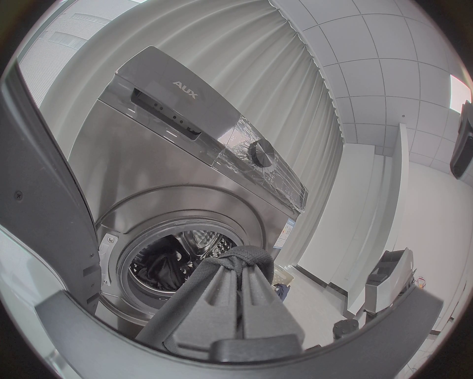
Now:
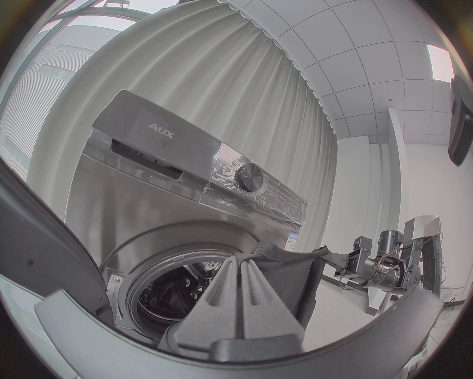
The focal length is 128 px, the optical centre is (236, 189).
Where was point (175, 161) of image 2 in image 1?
[194, 121]
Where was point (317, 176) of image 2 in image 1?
[318, 174]
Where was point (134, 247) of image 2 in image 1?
[135, 205]
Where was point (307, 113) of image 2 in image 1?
[319, 110]
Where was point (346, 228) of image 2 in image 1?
[337, 230]
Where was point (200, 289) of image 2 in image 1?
[190, 265]
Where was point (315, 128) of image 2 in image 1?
[325, 127]
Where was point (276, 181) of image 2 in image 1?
[284, 164]
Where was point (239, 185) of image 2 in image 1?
[251, 158]
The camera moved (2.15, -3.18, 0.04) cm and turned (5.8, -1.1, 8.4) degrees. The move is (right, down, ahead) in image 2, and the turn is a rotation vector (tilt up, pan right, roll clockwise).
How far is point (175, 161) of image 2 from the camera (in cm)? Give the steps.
Match in image 1: (194, 121)
Lens distortion: too large to triangulate
Depth by eye ≈ 18.1 cm
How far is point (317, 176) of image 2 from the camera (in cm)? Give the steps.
Match in image 1: (318, 174)
Lens distortion: too large to triangulate
Depth by eye ≈ 162.0 cm
